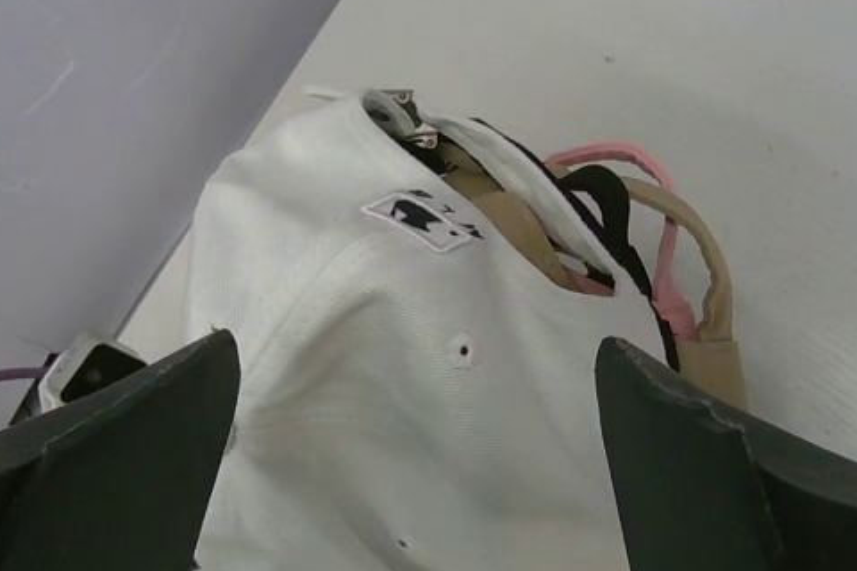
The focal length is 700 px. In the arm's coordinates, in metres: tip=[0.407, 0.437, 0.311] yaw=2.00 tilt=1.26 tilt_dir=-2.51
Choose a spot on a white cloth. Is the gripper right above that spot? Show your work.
White cloth: pixel (415, 504)
Spot straight below the gripper: (499, 378)
Gap right in the image ≈ -0.029 m
Gap up in the image ≈ -0.031 m
Image right, in the arm's axes = (cos(yaw), sin(yaw)) = (cos(2.00), sin(2.00)) = (-0.416, 0.909)
Image up, in the arm's axes = (-sin(yaw), cos(yaw)) = (-0.909, -0.416)
Move = gap right × image right + gap up × image up = -0.029 × (-0.416, 0.909) + (-0.031) × (-0.909, -0.416) = (0.040, -0.013) m
Goal = tip + move = (0.407, 0.437) + (0.040, -0.013) = (0.447, 0.424) m
Distance to move = √(0.040² + (-0.013)²) = 0.042 m
Lined up (within 0.02 m)? 0.042 ≥ 0.02, so no
